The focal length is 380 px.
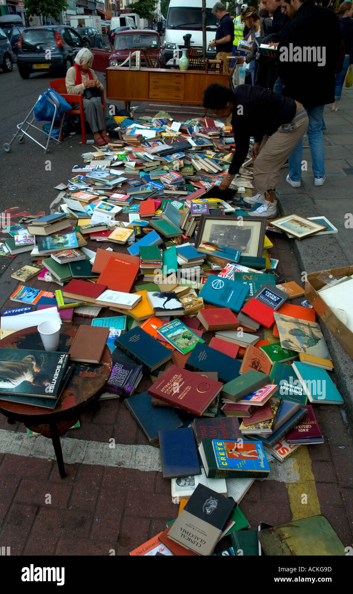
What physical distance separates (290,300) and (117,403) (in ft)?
6.00

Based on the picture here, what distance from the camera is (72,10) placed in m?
39.5

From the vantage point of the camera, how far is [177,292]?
3.37 metres

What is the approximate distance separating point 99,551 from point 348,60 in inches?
355

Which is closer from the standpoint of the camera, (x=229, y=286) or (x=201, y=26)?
(x=229, y=286)

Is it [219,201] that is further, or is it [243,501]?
[219,201]

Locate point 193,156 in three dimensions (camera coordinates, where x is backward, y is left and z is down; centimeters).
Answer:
(-647, -29, -237)

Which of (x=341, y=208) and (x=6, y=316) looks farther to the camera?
(x=341, y=208)

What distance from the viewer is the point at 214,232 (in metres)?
4.02

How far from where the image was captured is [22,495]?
202 centimetres

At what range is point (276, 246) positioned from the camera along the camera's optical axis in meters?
4.30

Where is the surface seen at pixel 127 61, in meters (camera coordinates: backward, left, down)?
(-9.10, 1.17, -5.61)

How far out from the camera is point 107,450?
2.27m

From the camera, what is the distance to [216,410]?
234 centimetres

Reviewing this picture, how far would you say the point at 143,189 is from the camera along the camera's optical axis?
17.6 feet

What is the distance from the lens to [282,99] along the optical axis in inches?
158

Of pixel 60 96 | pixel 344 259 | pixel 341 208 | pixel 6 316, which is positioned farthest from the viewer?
pixel 60 96

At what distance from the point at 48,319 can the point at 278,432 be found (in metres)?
1.73

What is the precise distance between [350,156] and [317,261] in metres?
3.21

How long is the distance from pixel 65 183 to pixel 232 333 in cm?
390

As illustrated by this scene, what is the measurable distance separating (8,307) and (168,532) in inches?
91.8

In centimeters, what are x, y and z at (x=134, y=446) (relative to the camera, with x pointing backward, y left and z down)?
(-229, 25, 90)

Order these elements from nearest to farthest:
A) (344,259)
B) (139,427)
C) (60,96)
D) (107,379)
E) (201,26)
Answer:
(107,379)
(139,427)
(344,259)
(60,96)
(201,26)
